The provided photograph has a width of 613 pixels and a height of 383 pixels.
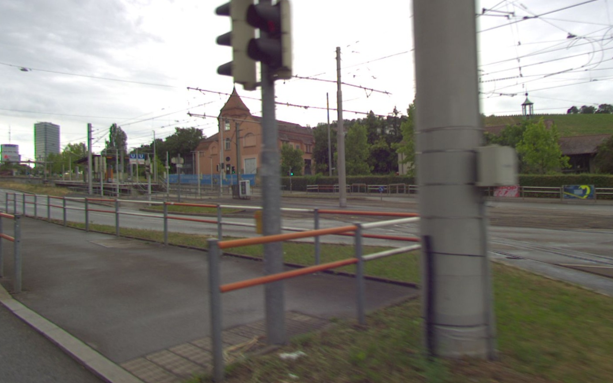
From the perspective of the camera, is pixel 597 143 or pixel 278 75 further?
pixel 597 143

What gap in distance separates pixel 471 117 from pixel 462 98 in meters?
0.15

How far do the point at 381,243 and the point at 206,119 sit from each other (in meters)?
20.1

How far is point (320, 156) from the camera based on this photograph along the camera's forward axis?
233 ft

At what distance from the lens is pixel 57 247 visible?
10332mm

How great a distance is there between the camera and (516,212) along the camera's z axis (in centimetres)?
2063

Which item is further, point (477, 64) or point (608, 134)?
point (608, 134)

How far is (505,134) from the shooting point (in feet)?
168

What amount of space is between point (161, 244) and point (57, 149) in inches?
2615

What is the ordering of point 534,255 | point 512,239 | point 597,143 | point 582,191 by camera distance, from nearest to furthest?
point 534,255 < point 512,239 < point 582,191 < point 597,143

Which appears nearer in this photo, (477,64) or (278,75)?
(477,64)

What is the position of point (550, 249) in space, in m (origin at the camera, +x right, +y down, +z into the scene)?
(5.17, 1.20, 9.14)

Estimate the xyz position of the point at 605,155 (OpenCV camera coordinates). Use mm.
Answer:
(31993, -3692, 45516)

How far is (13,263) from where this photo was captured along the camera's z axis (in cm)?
822

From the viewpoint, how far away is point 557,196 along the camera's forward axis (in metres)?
32.9

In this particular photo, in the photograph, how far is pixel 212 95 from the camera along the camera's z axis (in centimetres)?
2857

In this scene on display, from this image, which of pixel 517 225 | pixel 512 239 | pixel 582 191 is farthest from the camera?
pixel 582 191

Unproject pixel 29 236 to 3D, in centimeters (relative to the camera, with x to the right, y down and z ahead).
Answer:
(-783, 123, 1297)

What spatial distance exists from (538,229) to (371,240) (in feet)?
17.7

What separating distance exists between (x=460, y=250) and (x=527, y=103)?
5545 cm

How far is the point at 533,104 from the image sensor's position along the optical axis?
5699cm

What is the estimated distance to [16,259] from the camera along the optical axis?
8699 millimetres

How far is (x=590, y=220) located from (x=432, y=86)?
52.4 ft
